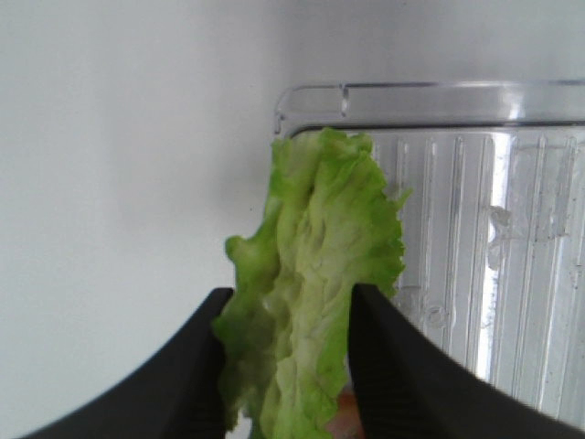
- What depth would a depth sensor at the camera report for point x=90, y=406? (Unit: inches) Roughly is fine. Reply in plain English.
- The range from the camera to point x=90, y=406 is 3 inches.
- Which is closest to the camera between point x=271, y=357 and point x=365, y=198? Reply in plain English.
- Between point x=271, y=357 and point x=365, y=198, the lens is nearest to point x=271, y=357.
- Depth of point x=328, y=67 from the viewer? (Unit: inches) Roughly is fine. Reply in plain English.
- The depth at point x=328, y=67 is 7 inches.
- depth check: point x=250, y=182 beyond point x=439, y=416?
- yes
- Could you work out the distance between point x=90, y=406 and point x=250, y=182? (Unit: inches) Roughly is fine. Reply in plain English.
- A string stretched from point x=90, y=406 to point x=250, y=182 would measure 5 inches.
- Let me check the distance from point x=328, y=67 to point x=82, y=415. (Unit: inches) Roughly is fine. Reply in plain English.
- The vector from point x=328, y=67 to point x=82, y=415 has a length of 6 inches.
